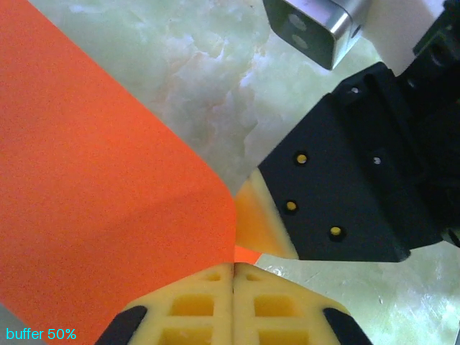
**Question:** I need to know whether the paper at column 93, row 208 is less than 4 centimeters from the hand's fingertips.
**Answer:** Nope

